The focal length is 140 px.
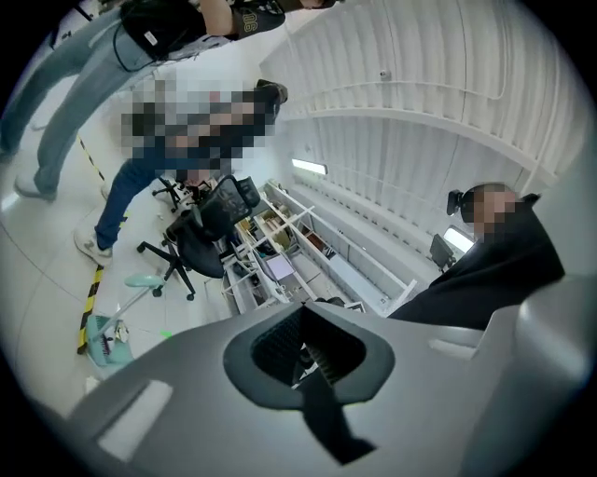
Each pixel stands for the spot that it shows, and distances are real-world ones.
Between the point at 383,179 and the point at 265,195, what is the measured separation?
292.4cm

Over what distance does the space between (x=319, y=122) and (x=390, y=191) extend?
1.873 m

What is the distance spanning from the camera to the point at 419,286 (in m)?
1.980

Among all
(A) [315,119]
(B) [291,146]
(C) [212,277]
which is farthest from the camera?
(B) [291,146]

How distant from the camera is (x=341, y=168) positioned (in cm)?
264.2

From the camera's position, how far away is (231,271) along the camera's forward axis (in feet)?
7.225

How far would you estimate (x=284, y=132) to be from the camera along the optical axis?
317.8 centimetres

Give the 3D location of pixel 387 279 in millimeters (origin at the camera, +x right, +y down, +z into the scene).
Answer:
(1241, 614, 1789)

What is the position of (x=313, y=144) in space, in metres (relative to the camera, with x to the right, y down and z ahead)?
(0.289, -2.044, 2.781)

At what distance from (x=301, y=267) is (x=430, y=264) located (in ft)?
9.653

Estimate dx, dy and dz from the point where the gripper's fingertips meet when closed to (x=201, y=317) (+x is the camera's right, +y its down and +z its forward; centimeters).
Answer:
(-95.2, 70.7, 95.7)

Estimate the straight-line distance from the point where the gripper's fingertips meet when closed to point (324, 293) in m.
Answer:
3.425

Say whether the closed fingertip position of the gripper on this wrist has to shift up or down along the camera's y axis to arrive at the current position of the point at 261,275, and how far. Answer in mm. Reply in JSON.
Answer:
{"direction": "down", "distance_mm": 314}

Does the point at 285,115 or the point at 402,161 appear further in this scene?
the point at 285,115

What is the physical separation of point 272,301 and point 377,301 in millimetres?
1282

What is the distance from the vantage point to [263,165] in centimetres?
344.7

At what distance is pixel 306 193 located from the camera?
3819 millimetres

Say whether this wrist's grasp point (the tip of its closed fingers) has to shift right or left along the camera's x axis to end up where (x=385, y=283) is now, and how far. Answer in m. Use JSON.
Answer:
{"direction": "right", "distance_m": 1.262}

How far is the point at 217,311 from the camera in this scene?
1.369 metres

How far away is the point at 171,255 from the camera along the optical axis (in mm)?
973

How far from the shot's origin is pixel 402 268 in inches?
85.39

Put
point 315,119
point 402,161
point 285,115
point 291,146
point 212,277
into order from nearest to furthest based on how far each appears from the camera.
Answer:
point 212,277, point 402,161, point 315,119, point 285,115, point 291,146

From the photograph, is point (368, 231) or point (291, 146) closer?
point (368, 231)

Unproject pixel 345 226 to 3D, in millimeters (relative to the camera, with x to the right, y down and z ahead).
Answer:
(996, -232, 3047)

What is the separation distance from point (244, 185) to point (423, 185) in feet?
7.327

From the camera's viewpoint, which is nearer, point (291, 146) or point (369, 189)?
point (369, 189)

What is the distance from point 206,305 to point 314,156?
11.200ft
